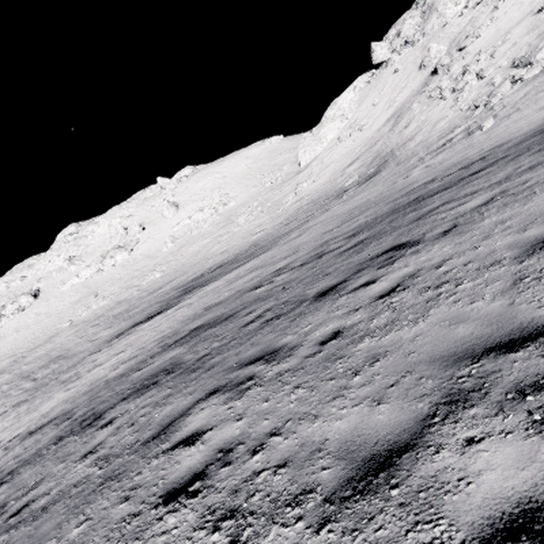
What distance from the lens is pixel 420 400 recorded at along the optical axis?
12.8 feet

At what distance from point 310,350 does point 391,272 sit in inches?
98.4

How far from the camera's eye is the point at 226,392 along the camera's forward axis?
6580mm

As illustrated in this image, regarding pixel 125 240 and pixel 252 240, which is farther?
pixel 125 240

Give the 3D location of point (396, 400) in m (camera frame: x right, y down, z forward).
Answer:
(1.10, 1.12, 4.09)

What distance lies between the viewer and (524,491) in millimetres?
2628

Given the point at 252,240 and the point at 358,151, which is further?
the point at 358,151

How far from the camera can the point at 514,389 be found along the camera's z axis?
344cm

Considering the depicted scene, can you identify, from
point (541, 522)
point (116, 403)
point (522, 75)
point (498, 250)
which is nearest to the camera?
point (541, 522)

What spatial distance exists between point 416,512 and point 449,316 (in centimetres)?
278

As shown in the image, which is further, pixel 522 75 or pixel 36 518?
pixel 522 75

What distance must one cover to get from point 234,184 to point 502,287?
209ft

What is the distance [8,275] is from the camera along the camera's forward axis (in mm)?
78077

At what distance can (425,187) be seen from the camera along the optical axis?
17.1m

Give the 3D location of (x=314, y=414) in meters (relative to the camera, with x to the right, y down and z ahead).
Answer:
(0.42, 1.41, 4.61)

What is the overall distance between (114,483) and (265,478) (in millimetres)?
2673

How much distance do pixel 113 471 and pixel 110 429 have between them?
2.36 meters

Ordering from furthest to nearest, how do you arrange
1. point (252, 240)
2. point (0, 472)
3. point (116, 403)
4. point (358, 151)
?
point (358, 151), point (252, 240), point (0, 472), point (116, 403)

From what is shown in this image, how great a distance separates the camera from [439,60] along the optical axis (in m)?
40.4

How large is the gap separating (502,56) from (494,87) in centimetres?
451

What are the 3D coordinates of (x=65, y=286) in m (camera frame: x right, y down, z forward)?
(-30.51, 1.88, 63.44)

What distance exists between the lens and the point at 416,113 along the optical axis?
1520 inches

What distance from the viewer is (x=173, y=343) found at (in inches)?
540
